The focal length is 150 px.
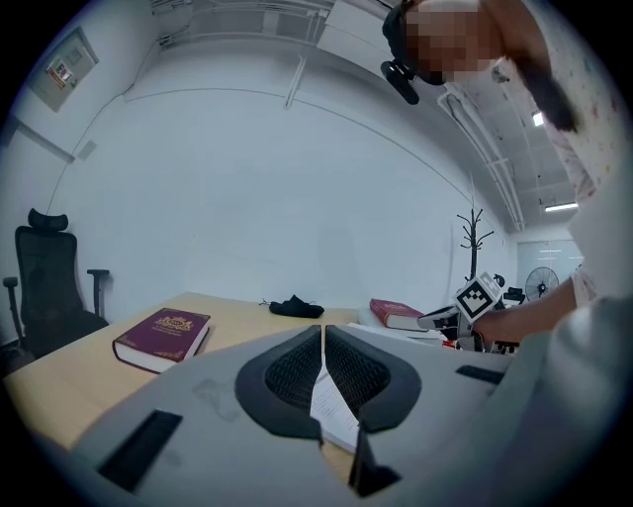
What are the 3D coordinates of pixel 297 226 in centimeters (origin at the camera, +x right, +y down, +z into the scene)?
(-12.1, -14.3, 78.6)

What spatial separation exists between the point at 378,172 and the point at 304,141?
1.834 feet

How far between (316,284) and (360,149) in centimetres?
98.0

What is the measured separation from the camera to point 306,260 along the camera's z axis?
79.9cm

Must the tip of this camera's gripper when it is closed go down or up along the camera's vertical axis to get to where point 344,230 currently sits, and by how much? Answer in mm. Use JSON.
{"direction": "up", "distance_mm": 188}

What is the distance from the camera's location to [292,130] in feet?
2.560

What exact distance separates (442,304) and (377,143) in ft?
5.257

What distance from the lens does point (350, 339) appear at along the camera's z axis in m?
0.083

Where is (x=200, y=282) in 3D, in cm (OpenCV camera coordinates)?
(-59.9, 14.9, 62.5)

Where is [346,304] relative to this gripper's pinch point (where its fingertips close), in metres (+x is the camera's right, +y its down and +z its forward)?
(0.154, 0.259, 0.760)

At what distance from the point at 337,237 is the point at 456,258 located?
4.808 feet

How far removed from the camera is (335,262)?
2.794ft

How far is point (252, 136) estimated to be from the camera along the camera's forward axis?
2.320 ft

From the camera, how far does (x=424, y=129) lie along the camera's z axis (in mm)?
1251

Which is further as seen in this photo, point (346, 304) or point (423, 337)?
point (346, 304)

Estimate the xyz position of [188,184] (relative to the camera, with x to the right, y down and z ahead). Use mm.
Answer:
(-699, -364, 602)

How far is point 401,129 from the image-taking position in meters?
1.097

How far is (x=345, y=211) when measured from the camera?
876 mm

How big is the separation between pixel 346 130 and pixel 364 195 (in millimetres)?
528

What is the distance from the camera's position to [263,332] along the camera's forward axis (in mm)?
429

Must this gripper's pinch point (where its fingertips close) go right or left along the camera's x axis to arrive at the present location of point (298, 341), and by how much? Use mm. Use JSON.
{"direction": "left", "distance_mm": 21}

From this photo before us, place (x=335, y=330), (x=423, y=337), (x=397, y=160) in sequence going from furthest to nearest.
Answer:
(x=397, y=160), (x=423, y=337), (x=335, y=330)

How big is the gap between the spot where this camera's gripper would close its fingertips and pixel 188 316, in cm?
43.1

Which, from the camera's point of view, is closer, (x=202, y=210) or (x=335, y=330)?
(x=335, y=330)

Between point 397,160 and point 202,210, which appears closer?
point 202,210

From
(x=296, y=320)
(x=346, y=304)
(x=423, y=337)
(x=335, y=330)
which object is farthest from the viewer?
(x=346, y=304)

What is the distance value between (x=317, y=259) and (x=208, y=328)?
59.3cm
